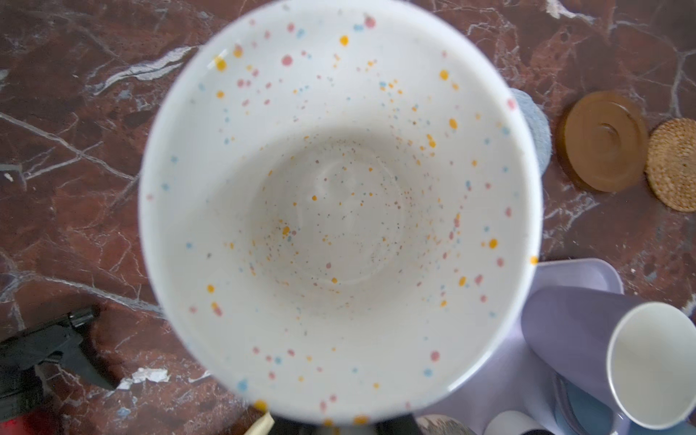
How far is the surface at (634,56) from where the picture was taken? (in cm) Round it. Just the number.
30
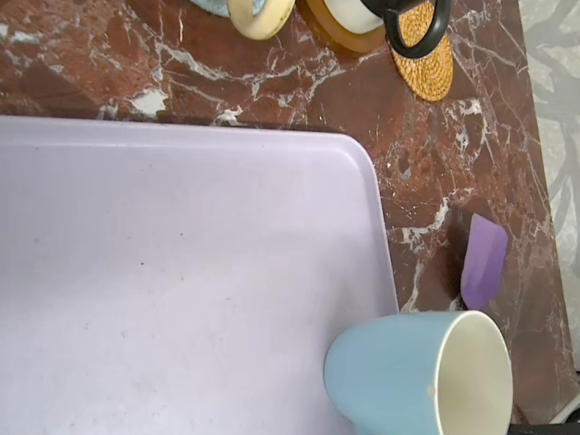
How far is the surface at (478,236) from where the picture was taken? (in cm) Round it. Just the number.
41
